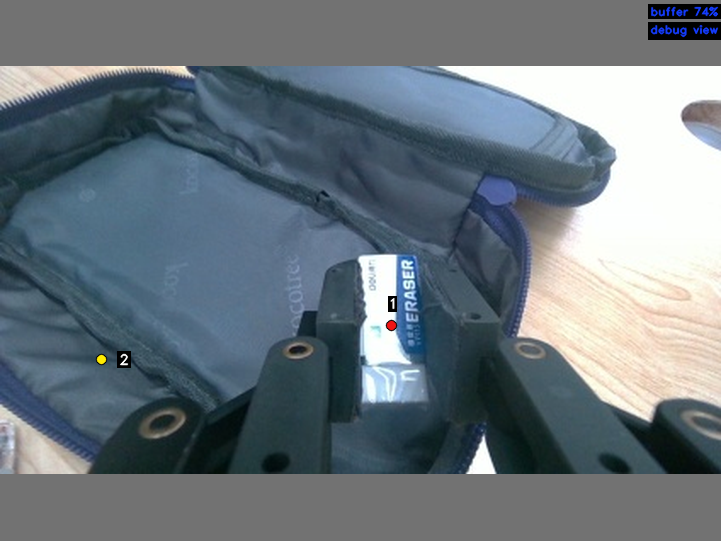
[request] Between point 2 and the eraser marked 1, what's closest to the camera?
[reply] the eraser marked 1
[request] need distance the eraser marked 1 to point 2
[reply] 9.8 cm
